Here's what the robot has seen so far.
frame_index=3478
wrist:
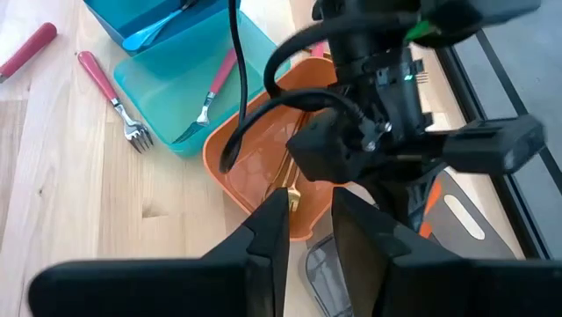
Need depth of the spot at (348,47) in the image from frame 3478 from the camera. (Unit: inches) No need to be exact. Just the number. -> 8
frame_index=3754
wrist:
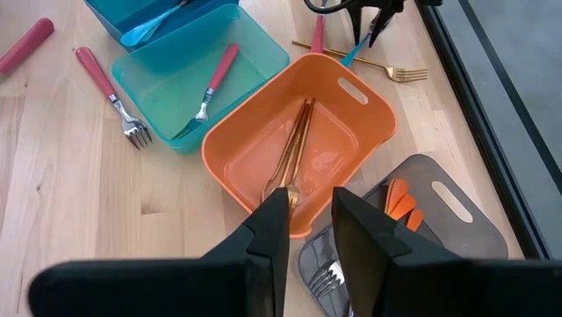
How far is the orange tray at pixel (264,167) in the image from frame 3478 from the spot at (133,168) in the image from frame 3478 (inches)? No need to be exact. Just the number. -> 6
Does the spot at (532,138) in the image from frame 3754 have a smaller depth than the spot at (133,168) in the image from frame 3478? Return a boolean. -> false
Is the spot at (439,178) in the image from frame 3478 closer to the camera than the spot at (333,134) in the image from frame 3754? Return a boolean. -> true
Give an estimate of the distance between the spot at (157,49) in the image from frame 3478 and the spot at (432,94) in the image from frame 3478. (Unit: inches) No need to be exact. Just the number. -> 16
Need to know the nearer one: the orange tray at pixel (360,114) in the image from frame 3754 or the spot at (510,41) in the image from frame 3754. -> orange tray at pixel (360,114) in the image from frame 3754
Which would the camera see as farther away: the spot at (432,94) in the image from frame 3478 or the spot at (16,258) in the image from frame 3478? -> spot at (432,94) in the image from frame 3478
